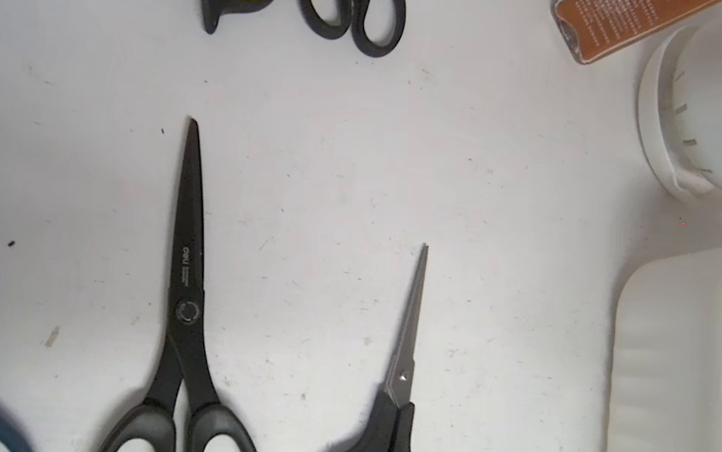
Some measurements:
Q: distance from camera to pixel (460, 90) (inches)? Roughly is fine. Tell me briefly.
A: Pixel (460, 90) has a depth from the camera of 12 inches.
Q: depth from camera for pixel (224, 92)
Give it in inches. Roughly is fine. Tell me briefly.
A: Looking through the camera, pixel (224, 92) is about 9 inches away.
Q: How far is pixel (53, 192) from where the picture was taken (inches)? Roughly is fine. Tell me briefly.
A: The depth of pixel (53, 192) is 7 inches.
